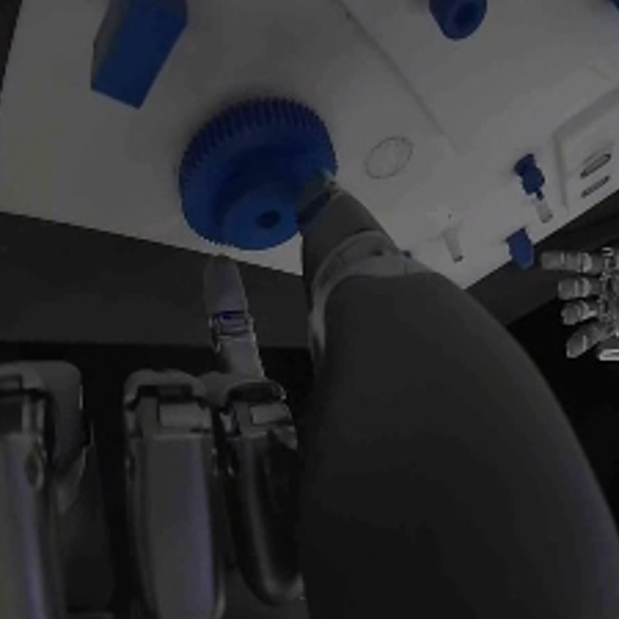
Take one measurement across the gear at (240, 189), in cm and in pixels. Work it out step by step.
Physical size ≈ 5.4 cm
Edge pixels: (208, 241), (296, 101)
Size in the image = √((296 - 208)² + (241 - 101)²) = 165 px
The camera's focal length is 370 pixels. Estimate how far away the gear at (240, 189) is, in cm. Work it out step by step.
Depth = focal length · physical size / size in the image = 370 · 5.4 / 165 = 12.1 cm
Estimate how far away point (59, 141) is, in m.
0.096
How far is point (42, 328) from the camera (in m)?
0.184
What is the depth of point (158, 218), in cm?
14.6
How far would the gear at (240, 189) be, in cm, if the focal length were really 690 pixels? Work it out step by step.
Depth = focal length · physical size / size in the image = 690 · 5.4 / 165 = 22.6 cm
